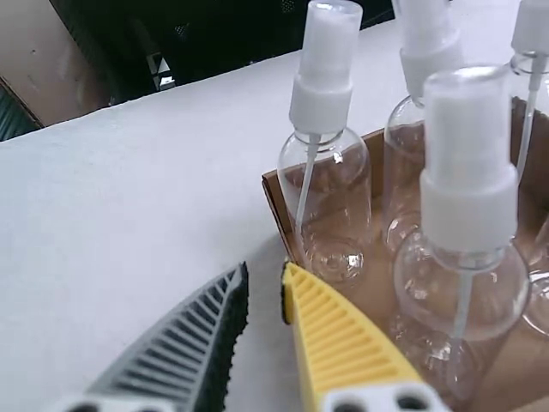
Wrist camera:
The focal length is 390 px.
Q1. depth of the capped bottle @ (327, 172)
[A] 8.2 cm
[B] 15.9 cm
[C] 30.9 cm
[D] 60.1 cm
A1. B

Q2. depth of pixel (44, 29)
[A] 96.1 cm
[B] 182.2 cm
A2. A

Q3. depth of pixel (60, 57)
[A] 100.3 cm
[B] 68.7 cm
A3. A

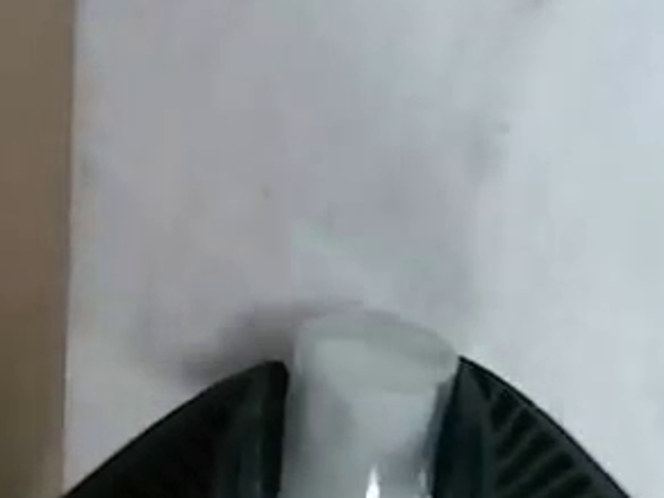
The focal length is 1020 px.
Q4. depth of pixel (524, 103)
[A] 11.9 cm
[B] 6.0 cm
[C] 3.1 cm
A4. A

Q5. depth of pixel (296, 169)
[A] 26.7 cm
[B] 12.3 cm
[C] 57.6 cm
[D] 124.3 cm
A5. B

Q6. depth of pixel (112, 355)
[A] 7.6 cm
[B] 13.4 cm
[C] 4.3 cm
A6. B

